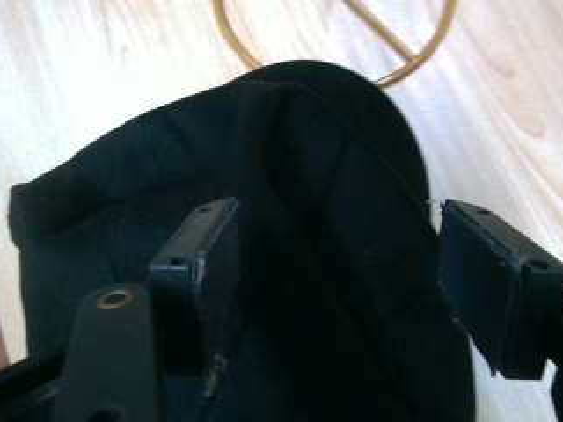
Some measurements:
- the spot at (317,53) camera depth: 25.4 cm
- the spot at (497,46) distance to camera: 24.7 cm
- depth to the spot at (201,27): 26.1 cm
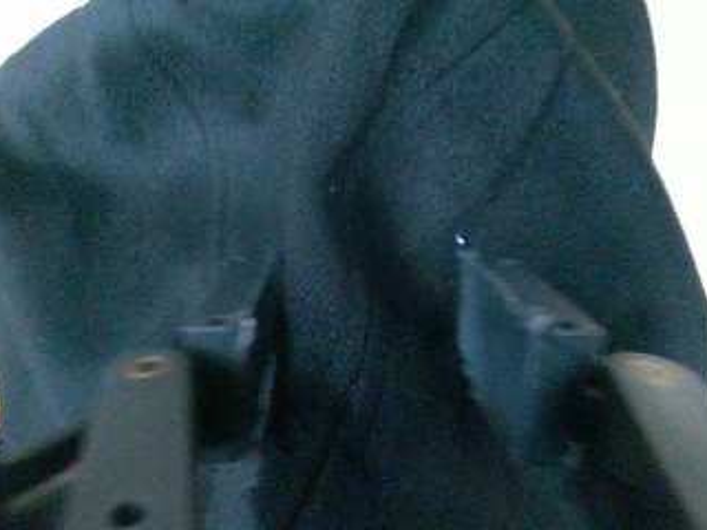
- the spot at (648,378) camera depth: 7.3 cm
- the spot at (688,29) distance to camera: 17.0 cm
- depth to the spot at (672,82): 17.3 cm
